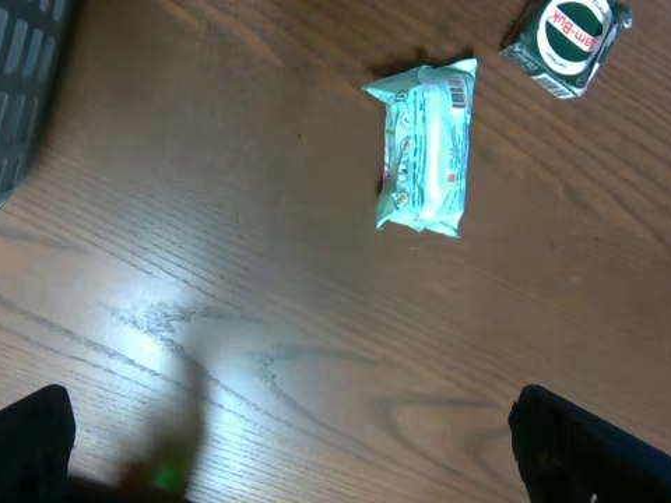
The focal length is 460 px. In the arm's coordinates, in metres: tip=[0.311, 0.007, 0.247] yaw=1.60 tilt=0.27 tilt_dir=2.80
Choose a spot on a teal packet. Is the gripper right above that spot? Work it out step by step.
Teal packet: at (427, 95)
Going straight down, the gripper lands at: (254, 229)
Gap right in the image ≈ 0.114 m
Gap up in the image ≈ 0.095 m
Image right, in the arm's axes = (cos(yaw), sin(yaw)) = (cos(1.60), sin(1.60)) = (-0.029, 1.000)
Image up, in the arm's axes = (-sin(yaw), cos(yaw)) = (-1.000, -0.029)
Move = gap right × image right + gap up × image up = 0.114 × (-0.029, 1.000) + 0.095 × (-1.000, -0.029) = (-0.098, 0.111) m
Target = tip + move = (0.311, 0.007) + (-0.098, 0.111) = (0.213, 0.118) m
Length of the move = √((-0.098)² + 0.111²) = 0.148 m
Lined up (within 0.02 m)? 0.148 ≥ 0.02, so no
